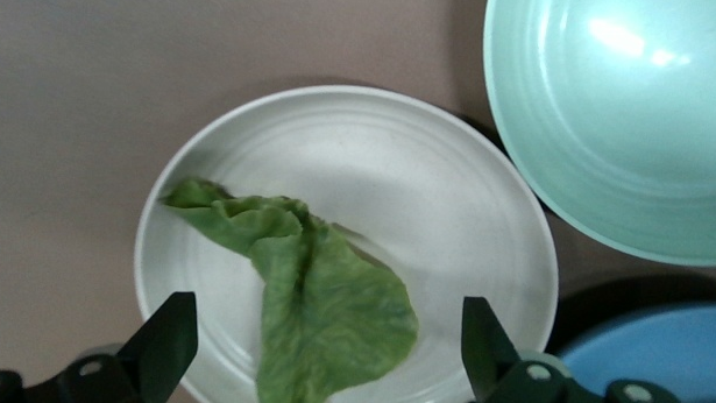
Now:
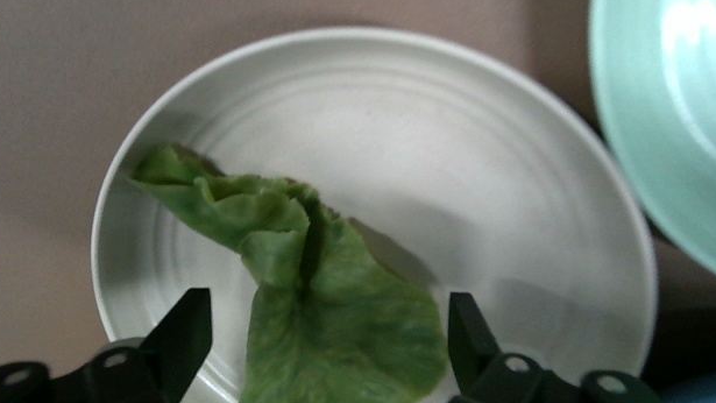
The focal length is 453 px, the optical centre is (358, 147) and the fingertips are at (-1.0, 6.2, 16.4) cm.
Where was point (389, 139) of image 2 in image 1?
[357, 161]
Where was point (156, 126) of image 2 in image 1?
[183, 164]
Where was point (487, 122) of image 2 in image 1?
[428, 144]
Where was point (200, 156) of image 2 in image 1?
[215, 184]
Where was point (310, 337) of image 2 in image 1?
[309, 319]
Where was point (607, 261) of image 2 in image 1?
[521, 240]
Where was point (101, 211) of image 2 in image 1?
[144, 232]
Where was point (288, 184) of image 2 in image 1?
[284, 201]
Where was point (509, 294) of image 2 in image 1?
[457, 271]
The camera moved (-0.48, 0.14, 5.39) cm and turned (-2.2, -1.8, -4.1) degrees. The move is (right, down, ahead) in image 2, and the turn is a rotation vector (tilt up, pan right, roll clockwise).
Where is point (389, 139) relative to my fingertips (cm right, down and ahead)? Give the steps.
Match in image 1: (357, 161)
Lens distortion: small
Corrected for the turn = (357, 161) rotated by (2.2, 1.8, 4.1) degrees = (371, 144)
Shift in x = 371 - 389 = -18 px
Pixels from centre = 371 - 358 = 13 px
Depth = (focal length * move right - pixels from centre * move ahead) / shift = (453 * (-0.48) - 13 * 5.39) / (-18) = (-217.44 - 70.07) / (-18) = -287.51 / (-18) = 16.0 cm
Right of the camera = (x - centre x) * depth / focal length = (389 - 358) * 16.0 / 453 = 1.1 cm
Down from the camera = (y - centre y) * depth / focal length = (139 - 147) * 16.0 / 453 = -0.3 cm
From the fingertips = (right, down, depth) - fingertips = (1.1, -0.3, 16.0) - (-1.0, 6.2, 16.4) = (2.1, -6.5, -0.4) cm
Between the fingers? no
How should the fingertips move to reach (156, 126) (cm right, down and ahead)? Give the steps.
Match in image 1: (183, 164)
Lens distortion: small
Corrected for the turn = (183, 164) rotated by (2.2, 1.8, 4.1) degrees = (199, 135)
Shift in x = 199 - 156 = 43 px
Pixels from centre = 199 - 358 = -159 px
Depth = (focal length * move right - pixels from centre * move ahead) / shift = (453 * (-0.48) - (-159) * 5.39) / 43 = (-217.44 - (-857.01)) / 43 = 639.57 / 43 = 14.9 cm
Right of the camera = (x - centre x) * depth / focal length = (156 - 358) * 14.9 / 453 = -6.6 cm
Down from the camera = (y - centre y) * depth / focal length = (126 - 147) * 14.9 / 453 = -0.7 cm
From the fingertips = (right, down, depth) - fingertips = (-6.6, -0.7, 14.9) - (-1.0, 6.2, 16.4) = (-5.6, -6.9, -1.5) cm
Between the fingers? no
